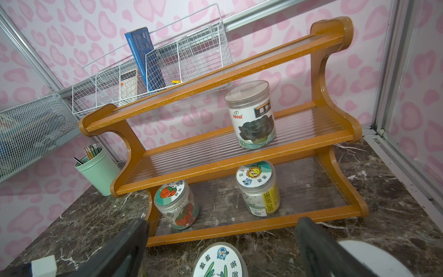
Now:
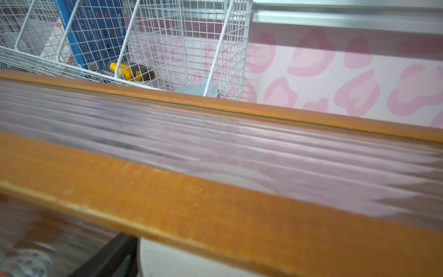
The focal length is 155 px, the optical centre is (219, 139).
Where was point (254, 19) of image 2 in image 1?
[226, 31]
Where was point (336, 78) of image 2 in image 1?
[278, 37]
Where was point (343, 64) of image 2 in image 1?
[278, 29]
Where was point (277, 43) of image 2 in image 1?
[242, 36]
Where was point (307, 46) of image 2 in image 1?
[257, 30]
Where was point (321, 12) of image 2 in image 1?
[255, 13]
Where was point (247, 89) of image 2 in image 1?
hidden
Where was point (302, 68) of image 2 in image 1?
[260, 41]
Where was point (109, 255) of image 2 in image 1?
on the gripper
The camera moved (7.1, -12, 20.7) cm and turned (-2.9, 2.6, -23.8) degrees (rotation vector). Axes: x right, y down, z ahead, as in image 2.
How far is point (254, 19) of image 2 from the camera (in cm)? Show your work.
In image 1: (226, 31)
Lens distortion: small, but non-square pixels can throw off triangulation
Depth ≈ 21.7 cm
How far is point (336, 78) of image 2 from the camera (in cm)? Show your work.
In image 1: (278, 37)
Lens distortion: small, but non-square pixels can throw off triangulation
Depth ≈ 24.4 cm
